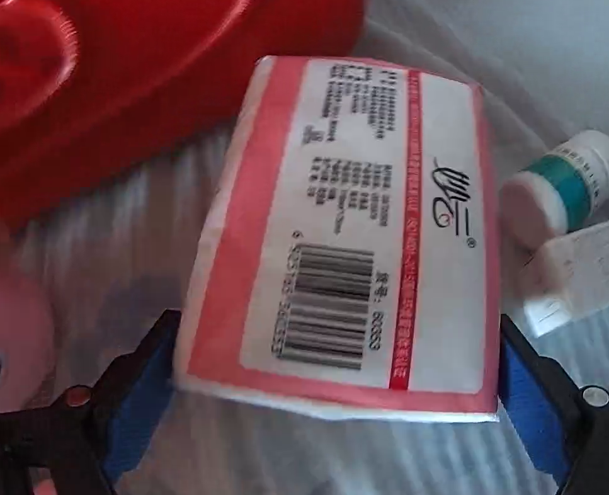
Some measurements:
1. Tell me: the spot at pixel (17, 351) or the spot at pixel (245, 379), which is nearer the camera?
The spot at pixel (245, 379)
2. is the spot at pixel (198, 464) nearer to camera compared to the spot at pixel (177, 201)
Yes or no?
Yes
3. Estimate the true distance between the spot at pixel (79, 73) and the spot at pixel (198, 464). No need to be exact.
Around 13 cm
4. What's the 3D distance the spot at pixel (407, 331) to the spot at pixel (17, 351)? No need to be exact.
Around 14 cm
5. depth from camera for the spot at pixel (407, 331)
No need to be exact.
Around 8 cm
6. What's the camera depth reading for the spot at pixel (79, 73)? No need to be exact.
Around 9 cm
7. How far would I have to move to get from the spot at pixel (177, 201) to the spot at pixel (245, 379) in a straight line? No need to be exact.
Around 10 cm
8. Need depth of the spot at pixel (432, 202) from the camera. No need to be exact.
Around 9 cm
